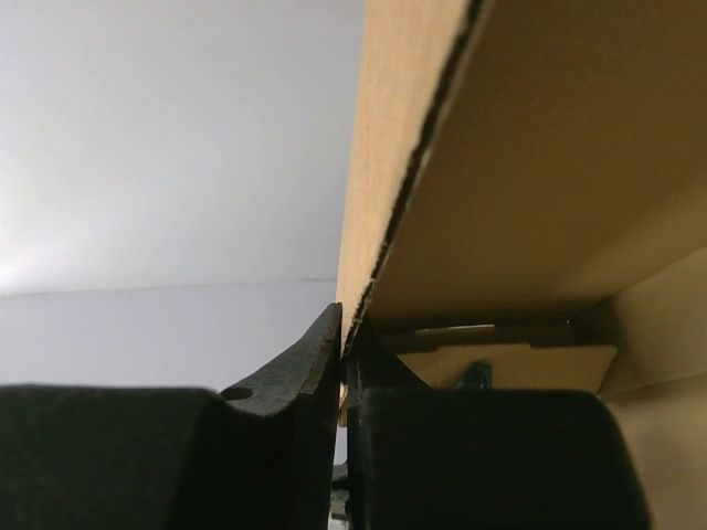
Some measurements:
What is the true 3D distance from the spot at pixel [496, 292] to the spot at pixel [435, 334]?
Answer: 5.6 cm
How far from the camera would you say the spot at pixel [178, 354] is?
Answer: 81.4 cm
Determine the distance from the spot at pixel [111, 67] to the spot at pixel [34, 221].
Answer: 35.0 cm
what depth is the spot at pixel [683, 203] at
Answer: 16.6 cm
Would you say the spot at pixel [66, 140] or the spot at pixel [496, 292] is farther from the camera?
Answer: the spot at pixel [66, 140]
